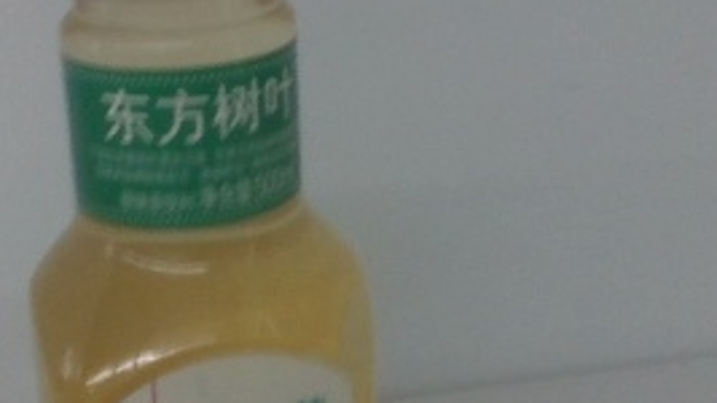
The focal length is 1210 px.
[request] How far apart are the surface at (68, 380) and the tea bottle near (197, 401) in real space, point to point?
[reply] The distance is about 2.3 centimetres.
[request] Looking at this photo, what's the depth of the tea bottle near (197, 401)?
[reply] 20.5 centimetres from the camera.
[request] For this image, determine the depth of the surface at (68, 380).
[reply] Looks like 20.8 centimetres.
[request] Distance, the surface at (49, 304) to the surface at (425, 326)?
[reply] Around 23.4 centimetres.
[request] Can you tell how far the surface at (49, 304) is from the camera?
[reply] Approximately 21.5 centimetres.
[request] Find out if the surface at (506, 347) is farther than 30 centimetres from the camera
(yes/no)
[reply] Yes
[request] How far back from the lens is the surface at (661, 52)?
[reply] About 41.6 centimetres.
